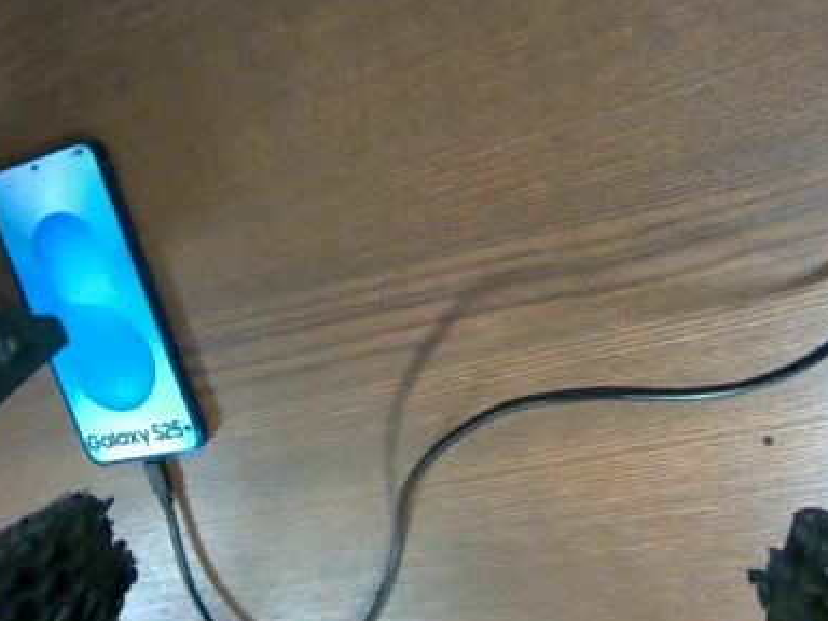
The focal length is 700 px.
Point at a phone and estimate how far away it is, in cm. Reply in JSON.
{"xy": [54, 199], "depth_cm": 33.3}
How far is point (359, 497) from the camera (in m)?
0.341
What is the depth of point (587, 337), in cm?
29.4
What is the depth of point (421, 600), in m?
0.347
